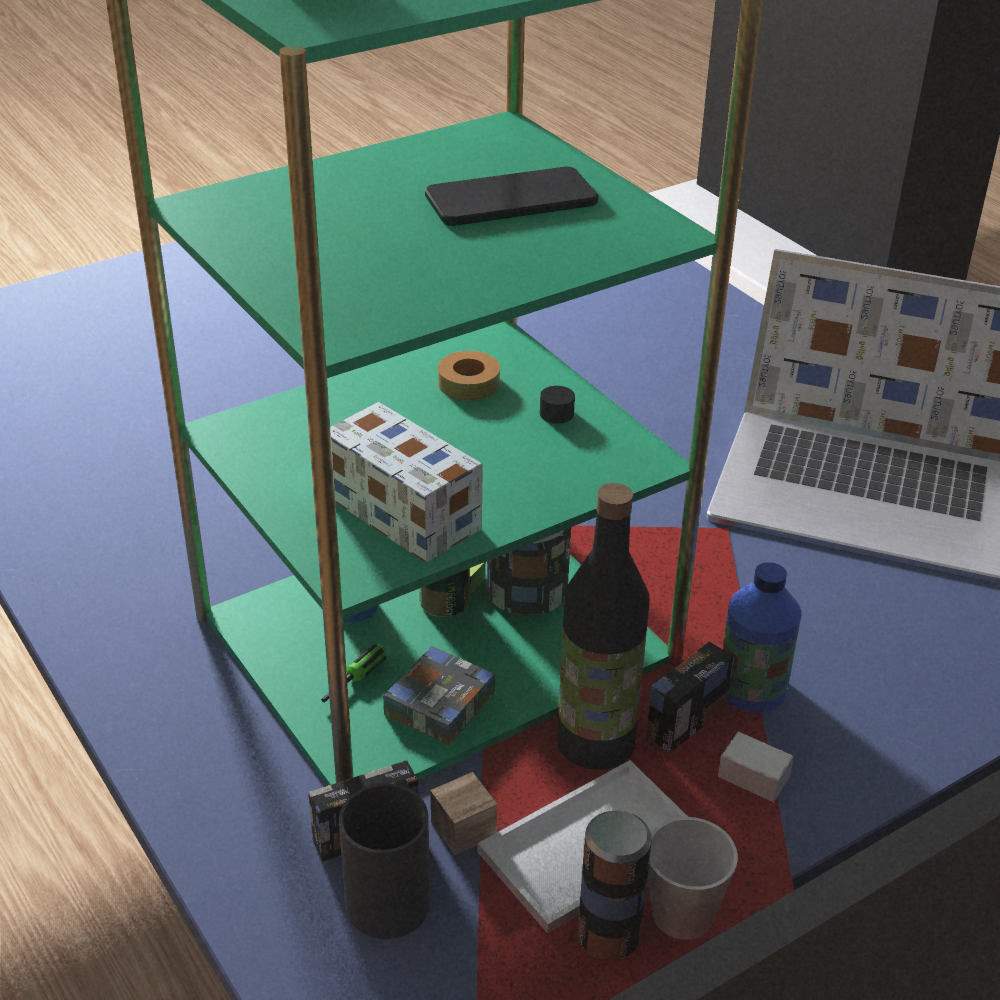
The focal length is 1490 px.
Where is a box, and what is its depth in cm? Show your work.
Position in the image: (439, 694)
Edges: (402, 676), (476, 711)
Span in pixels = √((476 - 402)² + (711 - 676)²) = 82 px
Actual span ≈ 8.1 cm
Depth = focal length × actual span / span in pixels = 1490 × 8.1 / 82 = 147.2 cm
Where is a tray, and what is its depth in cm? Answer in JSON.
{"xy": [557, 839], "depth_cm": 134.0}
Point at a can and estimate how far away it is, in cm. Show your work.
Position in the image: (613, 884)
Edges: (581, 882), (645, 888)
Span in pixels = √((645 - 581)² + (888 - 882)²) = 64 px
Actual span ≈ 5.1 cm
Depth = focal length × actual span / span in pixels = 1490 × 5.1 / 64 = 118.7 cm
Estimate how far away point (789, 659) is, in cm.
144.7
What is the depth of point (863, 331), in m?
1.807
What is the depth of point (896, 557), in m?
1.659
